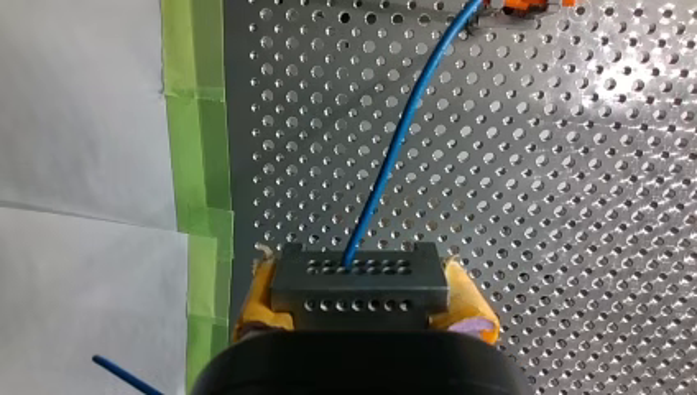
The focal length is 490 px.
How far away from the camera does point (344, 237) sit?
42.8cm

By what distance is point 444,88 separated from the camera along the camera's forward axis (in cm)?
38.2

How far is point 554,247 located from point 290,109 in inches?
9.66

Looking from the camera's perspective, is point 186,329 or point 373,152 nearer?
point 373,152

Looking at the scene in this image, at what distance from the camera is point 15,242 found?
1.541 ft

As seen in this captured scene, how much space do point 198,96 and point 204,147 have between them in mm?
42

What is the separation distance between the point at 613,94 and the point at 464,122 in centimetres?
11.0

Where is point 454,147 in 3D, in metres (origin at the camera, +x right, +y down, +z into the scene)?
(0.083, -0.051, 0.395)

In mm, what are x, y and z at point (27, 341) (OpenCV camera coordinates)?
(-336, 135, 515)

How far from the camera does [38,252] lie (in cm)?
47.1

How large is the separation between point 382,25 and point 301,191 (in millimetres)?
147

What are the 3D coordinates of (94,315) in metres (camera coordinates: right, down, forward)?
(-0.252, 0.102, 0.489)

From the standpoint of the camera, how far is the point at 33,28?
40.3cm

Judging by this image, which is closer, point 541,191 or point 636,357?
point 541,191

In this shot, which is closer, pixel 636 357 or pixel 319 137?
pixel 319 137

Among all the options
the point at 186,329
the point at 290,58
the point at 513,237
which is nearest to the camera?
the point at 290,58

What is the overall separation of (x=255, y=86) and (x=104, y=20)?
0.426ft

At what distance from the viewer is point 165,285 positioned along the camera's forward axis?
46.3 centimetres

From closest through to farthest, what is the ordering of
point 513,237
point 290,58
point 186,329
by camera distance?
point 290,58 → point 513,237 → point 186,329

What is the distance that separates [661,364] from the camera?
0.433m

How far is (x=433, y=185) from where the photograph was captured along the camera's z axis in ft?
1.330

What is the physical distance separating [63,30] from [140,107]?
8.4 cm

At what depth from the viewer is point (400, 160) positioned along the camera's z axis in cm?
40.3
